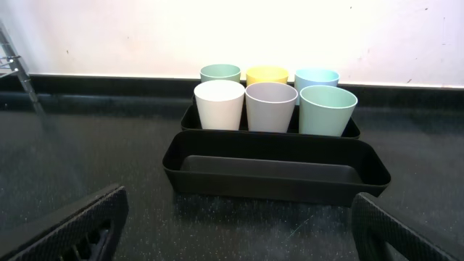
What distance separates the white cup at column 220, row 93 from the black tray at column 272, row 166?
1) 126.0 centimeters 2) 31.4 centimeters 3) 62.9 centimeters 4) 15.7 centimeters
4
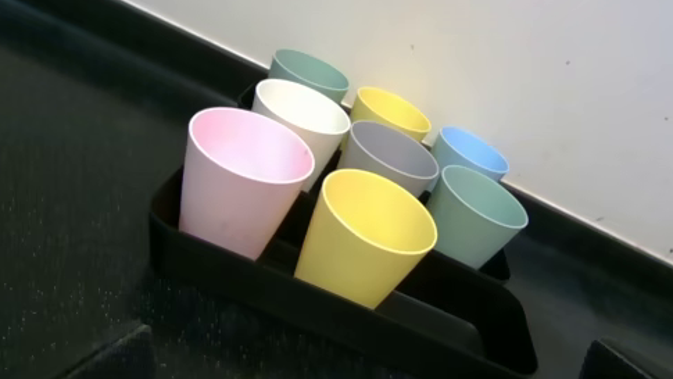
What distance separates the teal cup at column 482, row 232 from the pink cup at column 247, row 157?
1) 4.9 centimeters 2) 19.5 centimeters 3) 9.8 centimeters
2
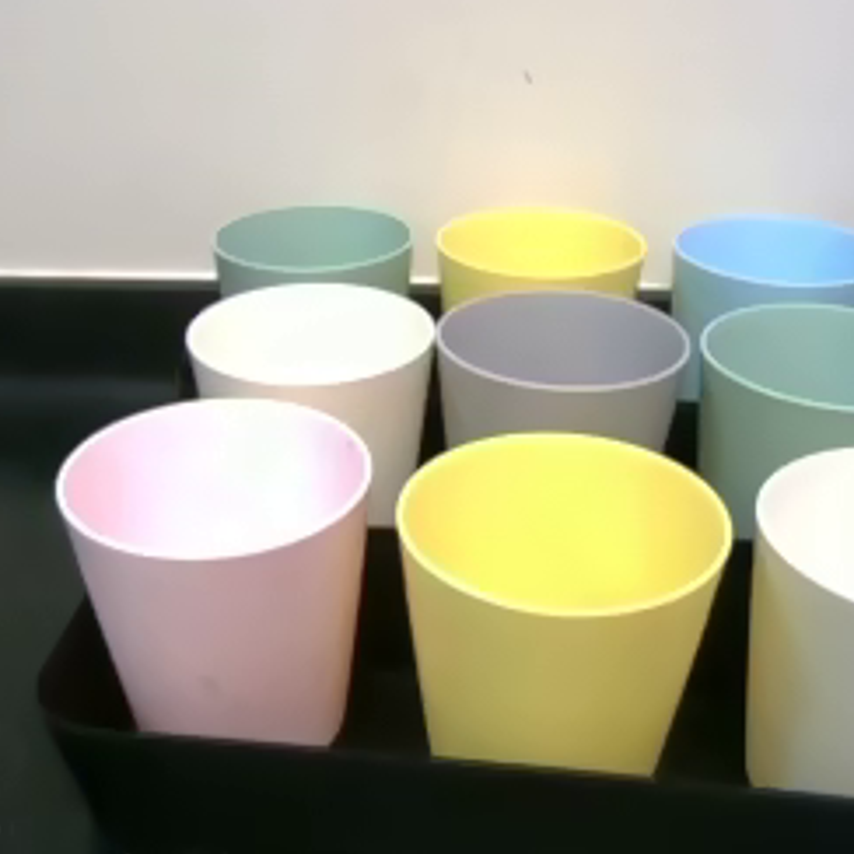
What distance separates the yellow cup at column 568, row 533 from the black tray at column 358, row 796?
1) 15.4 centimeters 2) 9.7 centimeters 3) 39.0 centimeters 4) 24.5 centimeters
2
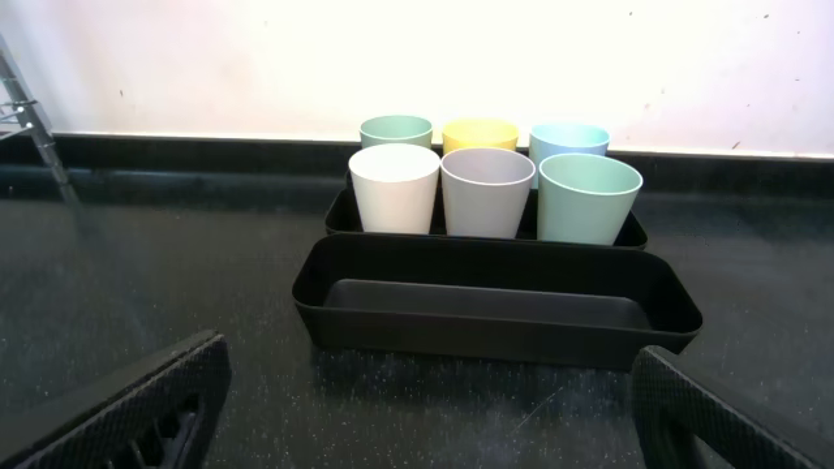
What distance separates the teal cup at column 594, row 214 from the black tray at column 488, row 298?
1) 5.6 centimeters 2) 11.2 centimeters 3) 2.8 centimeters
2
